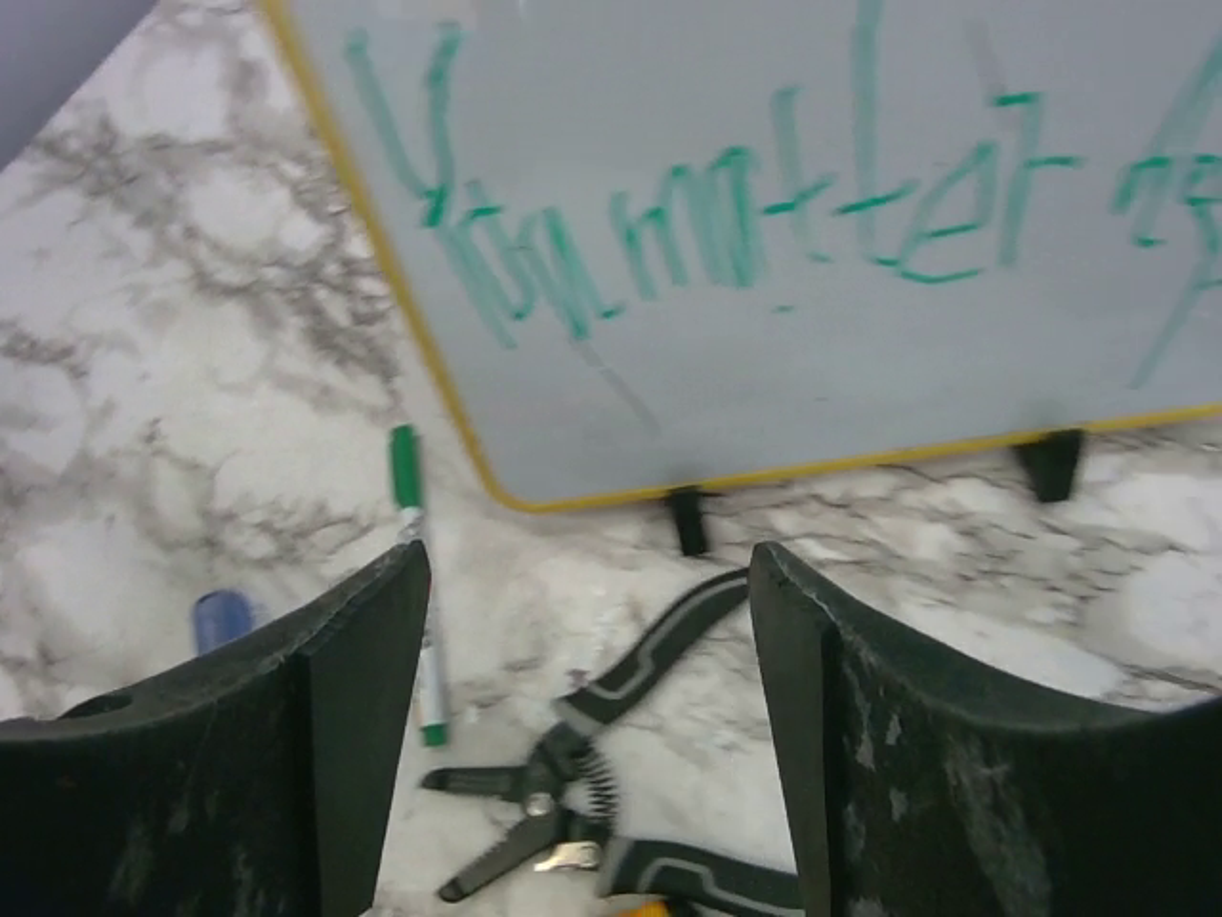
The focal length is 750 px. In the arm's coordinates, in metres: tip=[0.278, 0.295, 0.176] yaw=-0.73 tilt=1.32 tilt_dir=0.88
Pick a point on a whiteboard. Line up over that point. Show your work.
Whiteboard: at (697, 239)
Going straight down, the gripper lands at: (678, 689)
Gap right in the picture ≈ 0.025 m
Gap up in the picture ≈ 0.111 m
Picture right, in the arm's axes = (cos(yaw), sin(yaw)) = (cos(-0.73), sin(-0.73)) = (0.745, -0.667)
Picture up, in the arm's axes = (-sin(yaw), cos(yaw)) = (0.667, 0.745)
Move = gap right × picture right + gap up × picture up = 0.025 × (0.745, -0.667) + 0.111 × (0.667, 0.745) = (0.093, 0.066) m
New position = tip + move = (0.278, 0.295) + (0.093, 0.066) = (0.371, 0.361) m
Length of the move = √(0.093² + 0.066²) = 0.114 m
Lined up already (within 0.02 m)? 0.114 ≥ 0.02, so no
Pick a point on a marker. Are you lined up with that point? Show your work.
Marker: at (405, 457)
Going straight down, the gripper lands at: (678, 689)
Gap right in the picture ≈ -0.120 m
Gap up in the picture ≈ 0.107 m
Picture right, in the arm's axes = (cos(yaw), sin(yaw)) = (cos(-0.73), sin(-0.73)) = (0.745, -0.667)
Picture up, in the arm's axes = (-sin(yaw), cos(yaw)) = (0.667, 0.745)
Move = gap right × picture right + gap up × picture up = -0.120 × (0.745, -0.667) + 0.107 × (0.667, 0.745) = (-0.018, 0.160) m
New position = tip + move = (0.278, 0.295) + (-0.018, 0.160) = (0.260, 0.455) m
Length of the move = √((-0.018)² + 0.160²) = 0.161 m
Lined up (within 0.02 m)? 0.161 ≥ 0.02, so no
